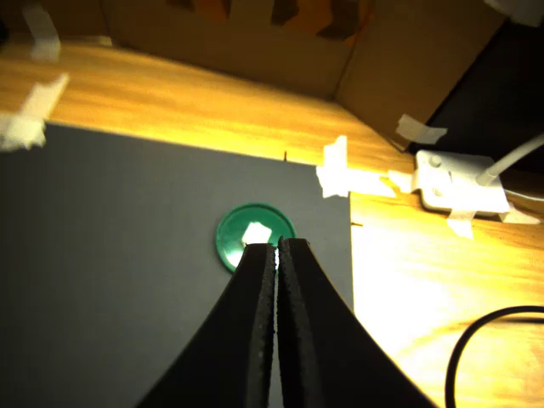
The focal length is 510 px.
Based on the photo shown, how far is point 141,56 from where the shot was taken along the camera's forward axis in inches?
16.26

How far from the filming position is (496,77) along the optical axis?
0.335 metres

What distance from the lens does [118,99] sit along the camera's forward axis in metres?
0.387

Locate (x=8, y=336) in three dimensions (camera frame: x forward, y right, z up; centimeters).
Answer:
(28.7, -14.6, -7.2)

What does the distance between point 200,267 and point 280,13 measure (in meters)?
0.188

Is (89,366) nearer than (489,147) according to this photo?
Yes

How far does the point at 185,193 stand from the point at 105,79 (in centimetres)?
11.9

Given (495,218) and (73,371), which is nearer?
(73,371)

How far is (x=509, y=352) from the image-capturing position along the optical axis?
34.0cm

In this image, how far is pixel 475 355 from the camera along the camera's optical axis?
0.334m

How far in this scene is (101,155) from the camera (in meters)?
0.352

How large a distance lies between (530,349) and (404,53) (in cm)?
21.5

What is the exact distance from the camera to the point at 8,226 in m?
0.317

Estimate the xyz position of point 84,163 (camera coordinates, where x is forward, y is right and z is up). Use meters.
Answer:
(0.346, -0.126, 0.028)

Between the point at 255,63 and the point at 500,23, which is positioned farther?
the point at 255,63

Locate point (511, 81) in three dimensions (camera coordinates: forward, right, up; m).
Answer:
(0.335, 0.153, 0.080)

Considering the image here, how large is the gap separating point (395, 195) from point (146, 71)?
0.215m

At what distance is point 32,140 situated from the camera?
34.8 cm

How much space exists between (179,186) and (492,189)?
0.235 m

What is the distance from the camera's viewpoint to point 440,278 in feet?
1.158

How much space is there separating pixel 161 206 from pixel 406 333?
0.179m
